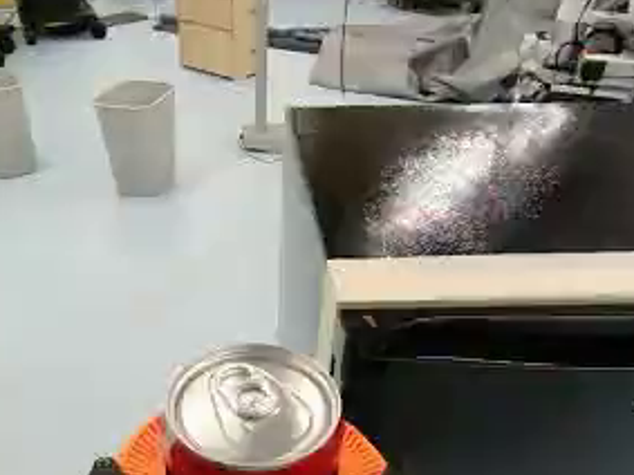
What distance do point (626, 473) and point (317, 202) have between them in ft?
1.07

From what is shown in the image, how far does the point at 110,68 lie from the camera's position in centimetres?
394.0

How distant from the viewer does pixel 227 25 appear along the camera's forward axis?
361.1 centimetres

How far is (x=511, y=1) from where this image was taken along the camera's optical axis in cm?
324.3

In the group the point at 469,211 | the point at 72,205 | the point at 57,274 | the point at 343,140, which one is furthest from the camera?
the point at 72,205

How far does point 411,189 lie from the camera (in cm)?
50.9

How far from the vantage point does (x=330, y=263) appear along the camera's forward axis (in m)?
0.39

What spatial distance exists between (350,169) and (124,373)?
103.2cm

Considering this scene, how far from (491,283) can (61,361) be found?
1.28m

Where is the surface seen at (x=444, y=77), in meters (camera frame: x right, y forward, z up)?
(0.725, 3.492, 0.904)

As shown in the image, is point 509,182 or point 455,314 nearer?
point 455,314

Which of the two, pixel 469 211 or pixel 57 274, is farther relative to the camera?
pixel 57 274

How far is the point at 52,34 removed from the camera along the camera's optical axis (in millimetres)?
4751

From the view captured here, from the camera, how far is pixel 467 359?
1.118ft

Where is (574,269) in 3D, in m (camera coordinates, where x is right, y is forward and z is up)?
(0.178, 0.396, -0.025)

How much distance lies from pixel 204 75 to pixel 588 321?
3.83 metres

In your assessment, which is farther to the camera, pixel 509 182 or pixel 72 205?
pixel 72 205

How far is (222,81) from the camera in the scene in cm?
376.6

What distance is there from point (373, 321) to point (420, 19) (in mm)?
5268

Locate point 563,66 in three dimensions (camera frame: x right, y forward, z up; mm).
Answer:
(980, 2466, 665)

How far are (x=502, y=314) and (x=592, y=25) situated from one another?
247.9cm

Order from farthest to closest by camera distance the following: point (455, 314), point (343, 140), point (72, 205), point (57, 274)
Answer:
point (72, 205), point (57, 274), point (343, 140), point (455, 314)

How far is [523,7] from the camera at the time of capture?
3150 mm
